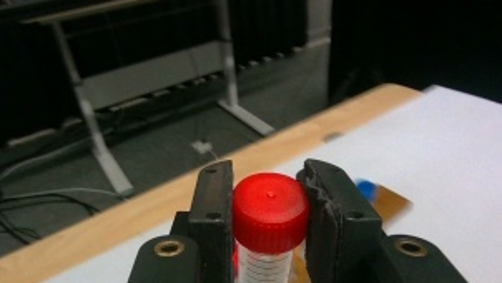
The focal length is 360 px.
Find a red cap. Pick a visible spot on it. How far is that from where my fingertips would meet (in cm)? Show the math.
Where the fingertips would meet: at (264, 204), depth: about 11.4 cm
Red cap: at (270, 205), depth: about 9.6 cm
Ahead = object depth - fingertip depth = 9.6 - 11.4 = -1.8 cm
Right of the fingertips: about 0.0 cm
Down from the fingertips: about -0.1 cm
Total distance = sqrt(ahead^2 + right^2 + down^2) = sqrt((-1.8)^2 + 0.0^2 + (-0.1)^2) = 1.8 cm
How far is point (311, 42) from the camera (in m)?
2.750
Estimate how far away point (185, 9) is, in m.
1.854
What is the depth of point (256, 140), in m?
1.738
